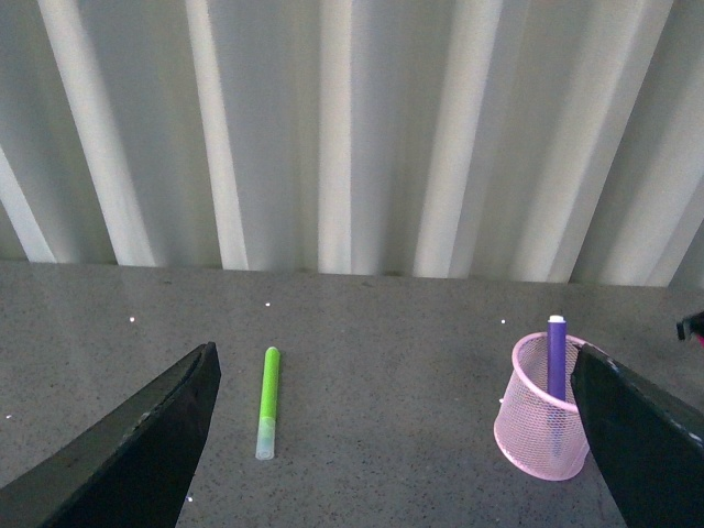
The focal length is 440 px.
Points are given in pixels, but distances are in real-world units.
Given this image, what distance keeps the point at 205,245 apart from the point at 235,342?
0.738 ft

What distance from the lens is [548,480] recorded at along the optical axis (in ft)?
1.249

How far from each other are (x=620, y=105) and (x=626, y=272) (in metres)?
0.272

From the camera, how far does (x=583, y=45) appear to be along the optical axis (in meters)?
0.506

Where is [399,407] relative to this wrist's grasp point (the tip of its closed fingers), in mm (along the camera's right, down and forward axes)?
(40, 118, 343)

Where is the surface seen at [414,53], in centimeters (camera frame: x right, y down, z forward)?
(7.5, -26.0, 52.3)

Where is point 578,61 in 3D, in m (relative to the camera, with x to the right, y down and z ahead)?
(0.269, -0.249, 0.517)

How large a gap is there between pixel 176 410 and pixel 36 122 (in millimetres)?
652

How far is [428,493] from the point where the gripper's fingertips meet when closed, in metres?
0.318

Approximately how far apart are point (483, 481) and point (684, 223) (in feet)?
1.607

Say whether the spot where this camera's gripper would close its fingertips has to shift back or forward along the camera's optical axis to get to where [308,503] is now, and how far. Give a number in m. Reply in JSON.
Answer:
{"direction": "forward", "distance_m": 0.253}

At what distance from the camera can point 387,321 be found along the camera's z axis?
56.8 centimetres

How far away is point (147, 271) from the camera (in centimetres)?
64.8

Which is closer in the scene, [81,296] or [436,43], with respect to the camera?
[436,43]

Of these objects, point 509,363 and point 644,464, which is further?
point 509,363

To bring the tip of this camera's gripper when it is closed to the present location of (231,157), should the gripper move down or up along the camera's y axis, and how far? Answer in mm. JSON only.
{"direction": "up", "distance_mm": 163}

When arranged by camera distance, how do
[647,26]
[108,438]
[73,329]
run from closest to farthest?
[108,438], [647,26], [73,329]

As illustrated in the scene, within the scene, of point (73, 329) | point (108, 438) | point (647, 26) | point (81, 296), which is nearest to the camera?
point (108, 438)

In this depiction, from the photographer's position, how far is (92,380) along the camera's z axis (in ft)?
1.503

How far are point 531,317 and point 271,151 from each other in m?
0.415

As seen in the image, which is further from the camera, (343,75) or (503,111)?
(503,111)

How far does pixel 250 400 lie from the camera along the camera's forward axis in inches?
17.42

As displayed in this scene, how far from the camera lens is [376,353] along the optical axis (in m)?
0.514

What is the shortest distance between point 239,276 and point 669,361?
0.573 metres

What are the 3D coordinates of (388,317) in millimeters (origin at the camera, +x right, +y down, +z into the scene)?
(48, 62, 577)

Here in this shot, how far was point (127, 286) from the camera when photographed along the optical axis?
2.006ft

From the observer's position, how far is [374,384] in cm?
47.2
